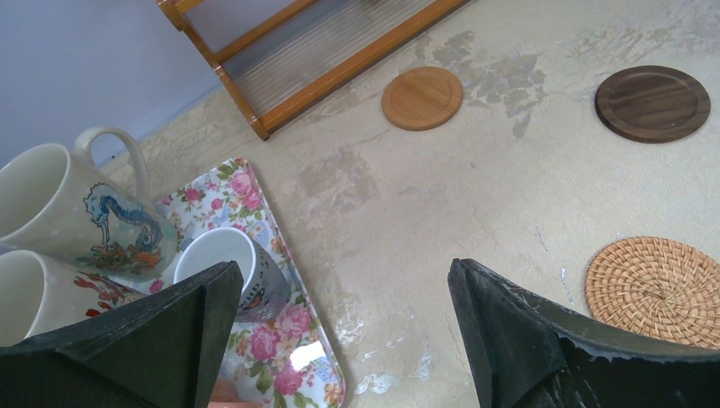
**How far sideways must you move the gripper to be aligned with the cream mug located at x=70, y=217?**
left: 23 cm

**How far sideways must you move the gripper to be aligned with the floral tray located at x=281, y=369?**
left: 6 cm

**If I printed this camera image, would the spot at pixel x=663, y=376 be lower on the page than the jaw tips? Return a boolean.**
true

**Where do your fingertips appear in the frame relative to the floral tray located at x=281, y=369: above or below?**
above

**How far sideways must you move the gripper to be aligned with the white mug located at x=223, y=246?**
left: 11 cm

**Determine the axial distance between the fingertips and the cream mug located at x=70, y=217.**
11 cm

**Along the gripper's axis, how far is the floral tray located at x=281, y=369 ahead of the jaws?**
3 cm

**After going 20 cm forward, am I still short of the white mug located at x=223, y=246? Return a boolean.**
false

